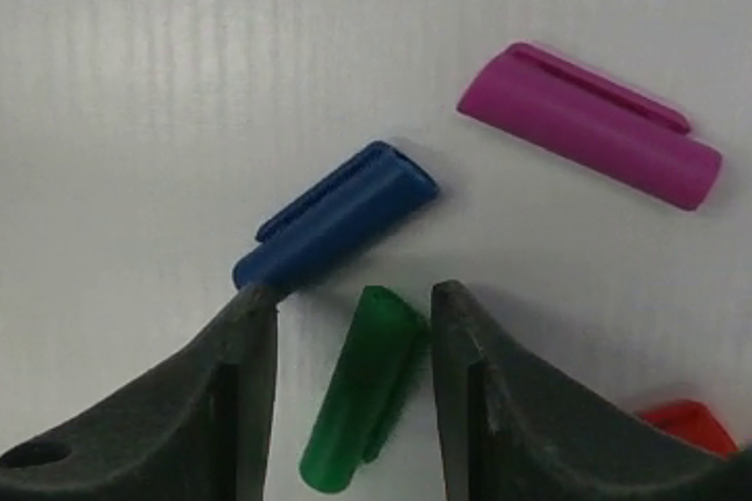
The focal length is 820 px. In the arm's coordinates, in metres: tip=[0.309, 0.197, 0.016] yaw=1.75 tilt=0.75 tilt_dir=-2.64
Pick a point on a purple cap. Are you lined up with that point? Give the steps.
Purple cap: at (527, 94)
Where the gripper would land if lowered straight down: (353, 300)
Error right in the image ≈ 0.030 m
Error up in the image ≈ 0.038 m
Image right, in the arm's axes = (cos(yaw), sin(yaw)) = (cos(1.75), sin(1.75)) = (-0.178, 0.984)
Image up, in the arm's axes = (-sin(yaw), cos(yaw)) = (-0.984, -0.178)
Move = error right × image right + error up × image up = 0.030 × (-0.178, 0.984) + 0.038 × (-0.984, -0.178) = (-0.043, 0.023) m
Goal = tip + move = (0.309, 0.197) + (-0.043, 0.023) = (0.266, 0.220) m
Distance to move = √((-0.043)² + 0.023²) = 0.049 m
Lined up (within 0.02 m)? 0.049 ≥ 0.02, so no
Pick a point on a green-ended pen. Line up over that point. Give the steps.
Green-ended pen: at (376, 369)
Where the gripper would land if lowered straight down: (353, 300)
Error right in the image ≈ 0.005 m
Error up in the image ≈ -0.012 m
Image right, in the arm's axes = (cos(yaw), sin(yaw)) = (cos(1.75), sin(1.75)) = (-0.178, 0.984)
Image up, in the arm's axes = (-sin(yaw), cos(yaw)) = (-0.984, -0.178)
Move = error right × image right + error up × image up = 0.005 × (-0.178, 0.984) + (-0.012) × (-0.984, -0.178) = (0.011, 0.007) m
Goal = tip + move = (0.309, 0.197) + (0.011, 0.007) = (0.320, 0.204) m
Distance to move = √(0.011² + 0.007²) = 0.013 m
Lined up already (within 0.02 m)? 0.013 < 0.02, so yes
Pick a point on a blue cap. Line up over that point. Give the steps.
Blue cap: at (380, 187)
Where the gripper would land if lowered straight down: (353, 300)
Error right in the image ≈ 0.006 m
Error up in the image ≈ 0.021 m
Image right, in the arm's axes = (cos(yaw), sin(yaw)) = (cos(1.75), sin(1.75)) = (-0.178, 0.984)
Image up, in the arm's axes = (-sin(yaw), cos(yaw)) = (-0.984, -0.178)
Move = error right × image right + error up × image up = 0.006 × (-0.178, 0.984) + 0.021 × (-0.984, -0.178) = (-0.022, 0.002) m
Goal = tip + move = (0.309, 0.197) + (-0.022, 0.002) = (0.287, 0.199) m
Distance to move = √((-0.022)² + 0.002²) = 0.022 m
Lined up already (within 0.02 m)? 0.022 ≥ 0.02, so no
